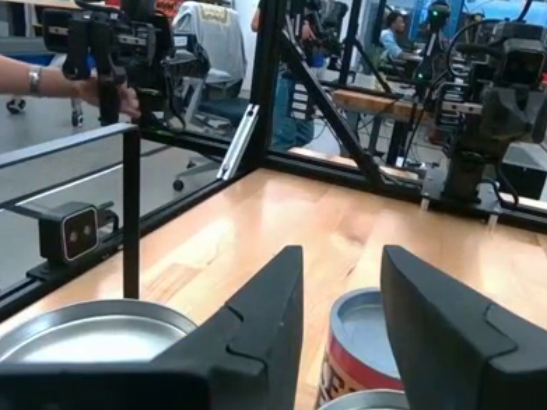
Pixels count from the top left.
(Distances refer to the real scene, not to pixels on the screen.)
### Let me check the distance from pixel (x=284, y=9) to pixel (x=0, y=329).
603 millimeters

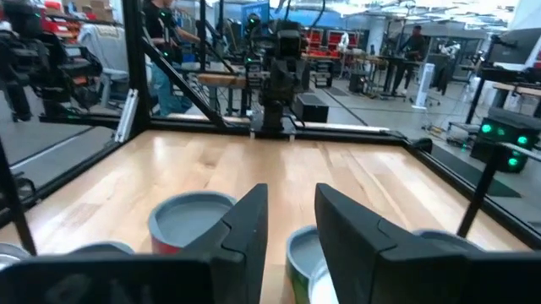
### Let me check the distance from pixel (x=347, y=59) to pixel (x=510, y=170).
3375 millimeters

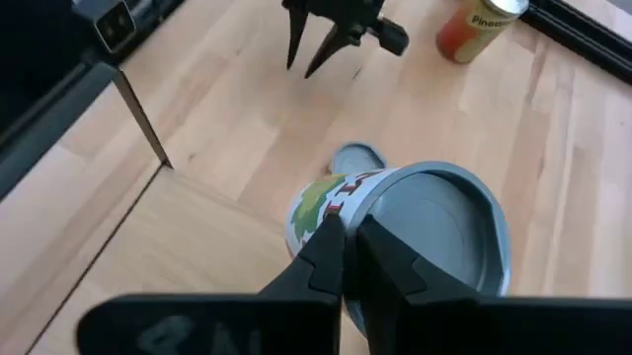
### Let me check the distance from pixel (x=174, y=138) to pixel (x=32, y=276).
167 millimeters

